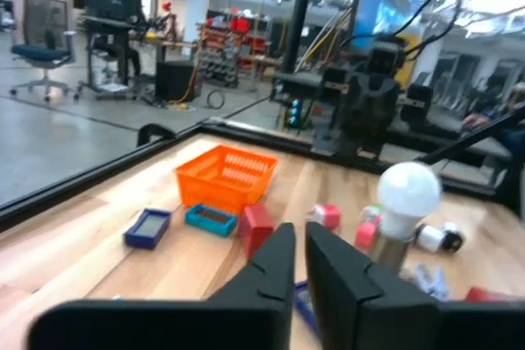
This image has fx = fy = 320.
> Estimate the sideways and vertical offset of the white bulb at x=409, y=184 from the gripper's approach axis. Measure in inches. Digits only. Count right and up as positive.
[+4.6, -2.0]
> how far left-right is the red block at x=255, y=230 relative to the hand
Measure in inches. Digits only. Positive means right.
-1.2
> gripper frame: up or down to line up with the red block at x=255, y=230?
down
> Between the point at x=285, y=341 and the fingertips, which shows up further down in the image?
The point at x=285, y=341
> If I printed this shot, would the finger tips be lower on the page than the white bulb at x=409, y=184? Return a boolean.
True
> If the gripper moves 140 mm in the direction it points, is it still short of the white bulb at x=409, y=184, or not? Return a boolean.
True
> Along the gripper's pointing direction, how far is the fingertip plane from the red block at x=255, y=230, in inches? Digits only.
8.6
